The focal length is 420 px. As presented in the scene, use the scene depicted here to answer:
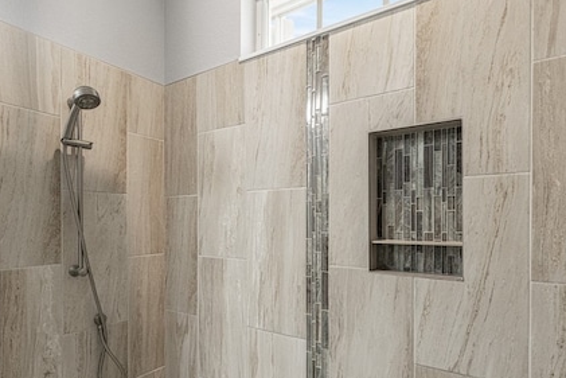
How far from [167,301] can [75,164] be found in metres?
0.73

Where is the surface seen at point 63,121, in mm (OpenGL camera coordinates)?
(-794, 240, -1508)

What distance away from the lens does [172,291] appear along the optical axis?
1.83 meters

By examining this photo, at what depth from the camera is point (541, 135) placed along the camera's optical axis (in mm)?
1053

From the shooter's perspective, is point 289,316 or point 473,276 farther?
point 289,316

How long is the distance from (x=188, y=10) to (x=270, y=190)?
36.1 inches

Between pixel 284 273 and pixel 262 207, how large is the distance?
0.85 feet

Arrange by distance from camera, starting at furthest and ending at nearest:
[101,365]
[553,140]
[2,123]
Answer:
[101,365] > [2,123] > [553,140]

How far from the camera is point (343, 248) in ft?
4.42

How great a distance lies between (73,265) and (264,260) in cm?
70

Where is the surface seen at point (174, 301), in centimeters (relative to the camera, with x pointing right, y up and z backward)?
(-49, -51, -182)

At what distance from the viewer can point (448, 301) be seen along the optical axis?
1.14m

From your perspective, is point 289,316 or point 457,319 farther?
point 289,316

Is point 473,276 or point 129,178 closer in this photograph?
point 473,276

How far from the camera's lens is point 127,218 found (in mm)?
1708

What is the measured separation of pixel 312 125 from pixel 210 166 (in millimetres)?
506

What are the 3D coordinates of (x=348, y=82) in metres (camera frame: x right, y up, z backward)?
(0.21, 0.33, -1.37)

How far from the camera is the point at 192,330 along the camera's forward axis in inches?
68.6

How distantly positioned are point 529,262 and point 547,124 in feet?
1.11

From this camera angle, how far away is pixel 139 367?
1.71 meters

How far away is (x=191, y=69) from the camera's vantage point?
1845mm

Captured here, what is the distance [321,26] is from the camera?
63.2 inches

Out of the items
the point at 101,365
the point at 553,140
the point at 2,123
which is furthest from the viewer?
the point at 101,365
